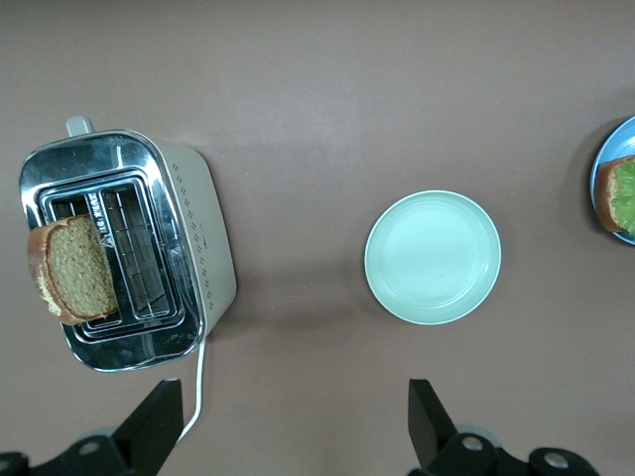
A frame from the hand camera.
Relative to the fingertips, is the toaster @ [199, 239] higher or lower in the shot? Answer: higher
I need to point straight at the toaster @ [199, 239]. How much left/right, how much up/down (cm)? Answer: left 12.7, then up 4.2
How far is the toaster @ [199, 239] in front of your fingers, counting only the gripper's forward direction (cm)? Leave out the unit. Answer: 27.7
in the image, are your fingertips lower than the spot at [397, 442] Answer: no
